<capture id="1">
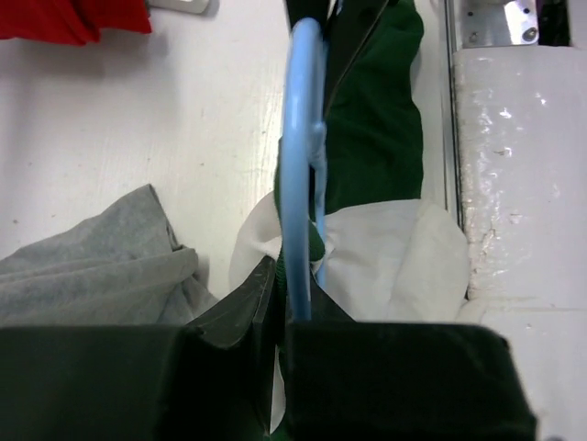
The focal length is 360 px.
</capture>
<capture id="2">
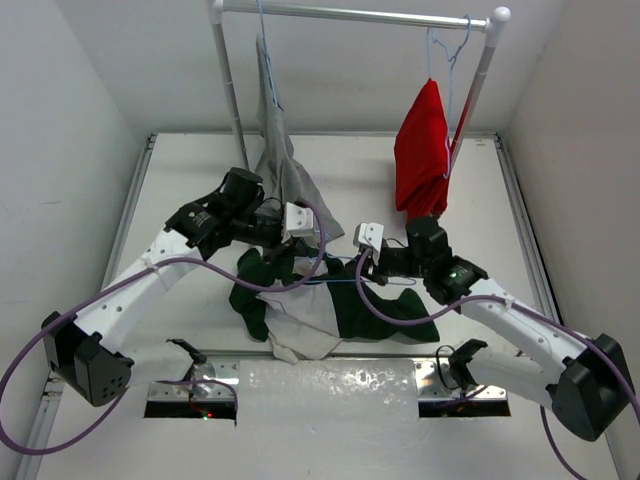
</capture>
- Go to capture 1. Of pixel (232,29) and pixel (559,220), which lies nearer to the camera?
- Pixel (559,220) sits closer.
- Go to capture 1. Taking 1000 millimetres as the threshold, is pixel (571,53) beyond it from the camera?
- No
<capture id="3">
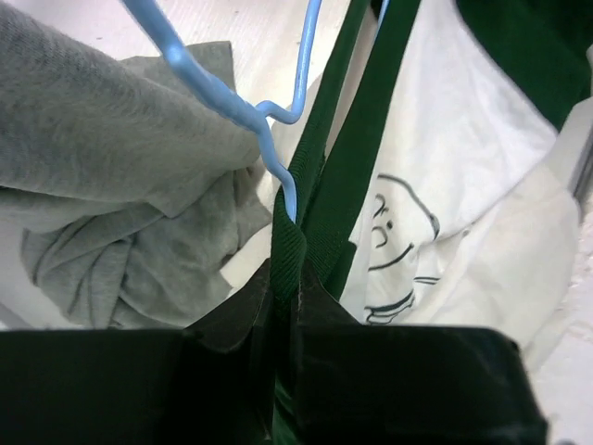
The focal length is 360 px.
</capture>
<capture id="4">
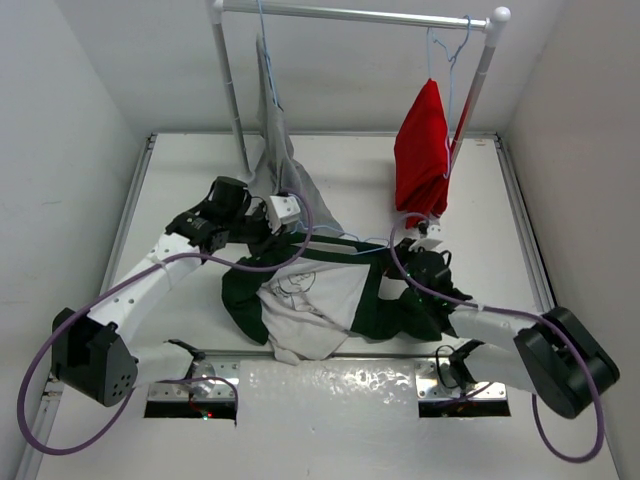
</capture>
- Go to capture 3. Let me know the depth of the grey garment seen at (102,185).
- It's 163 millimetres away.
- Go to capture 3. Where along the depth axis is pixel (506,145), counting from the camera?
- The depth is 264 millimetres.
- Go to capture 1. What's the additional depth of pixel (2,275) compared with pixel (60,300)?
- Depth difference is 199 millimetres.
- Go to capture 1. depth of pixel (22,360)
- Estimated at 33 millimetres.
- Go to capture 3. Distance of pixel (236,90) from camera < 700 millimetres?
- Yes
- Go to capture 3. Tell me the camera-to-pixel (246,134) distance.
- Pixel (246,134) sits about 241 millimetres away.
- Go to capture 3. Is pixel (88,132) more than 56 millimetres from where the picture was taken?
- Yes
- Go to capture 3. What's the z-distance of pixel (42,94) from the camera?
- The camera is 98 millimetres from pixel (42,94).
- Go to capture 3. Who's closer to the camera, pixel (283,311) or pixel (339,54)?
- Should be pixel (283,311).
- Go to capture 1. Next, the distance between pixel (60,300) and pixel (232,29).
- Close to 362 millimetres.
